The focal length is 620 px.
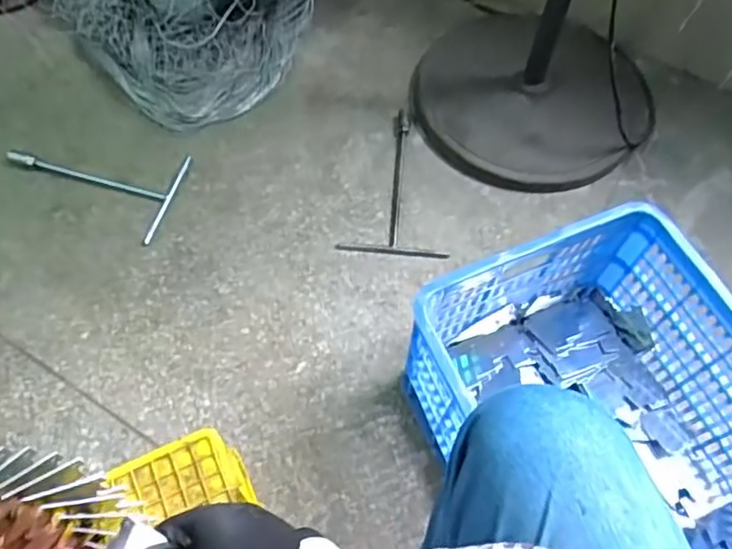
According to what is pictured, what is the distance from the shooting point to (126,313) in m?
0.904

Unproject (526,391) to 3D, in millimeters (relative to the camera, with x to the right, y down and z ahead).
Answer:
(117, 85, 449)

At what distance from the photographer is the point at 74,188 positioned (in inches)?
38.05

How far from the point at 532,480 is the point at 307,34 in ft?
2.971

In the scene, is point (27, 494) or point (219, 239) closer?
point (27, 494)

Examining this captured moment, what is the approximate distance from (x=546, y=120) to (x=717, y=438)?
1.682 feet

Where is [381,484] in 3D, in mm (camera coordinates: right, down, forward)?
(21, 283, 832)

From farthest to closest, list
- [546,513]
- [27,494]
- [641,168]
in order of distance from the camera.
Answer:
[641,168], [27,494], [546,513]

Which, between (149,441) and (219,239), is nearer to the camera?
(149,441)

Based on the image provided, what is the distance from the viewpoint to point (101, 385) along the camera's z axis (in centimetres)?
85.8

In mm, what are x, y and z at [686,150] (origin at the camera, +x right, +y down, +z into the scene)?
(525, -203, 1010)

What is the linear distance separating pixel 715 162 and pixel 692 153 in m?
0.037

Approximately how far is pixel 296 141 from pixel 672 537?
2.651ft

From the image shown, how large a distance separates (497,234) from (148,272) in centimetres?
53.8

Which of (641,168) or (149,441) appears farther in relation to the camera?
(641,168)

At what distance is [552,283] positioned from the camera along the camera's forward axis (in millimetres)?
819

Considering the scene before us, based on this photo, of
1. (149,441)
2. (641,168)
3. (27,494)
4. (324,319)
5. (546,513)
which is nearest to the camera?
(546,513)

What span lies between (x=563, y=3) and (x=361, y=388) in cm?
62.1

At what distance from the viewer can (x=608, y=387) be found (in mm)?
817

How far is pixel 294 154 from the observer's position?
102.2 centimetres

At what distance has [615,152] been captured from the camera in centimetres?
96.5

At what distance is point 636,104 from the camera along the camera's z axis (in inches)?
41.35

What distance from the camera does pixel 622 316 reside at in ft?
2.776
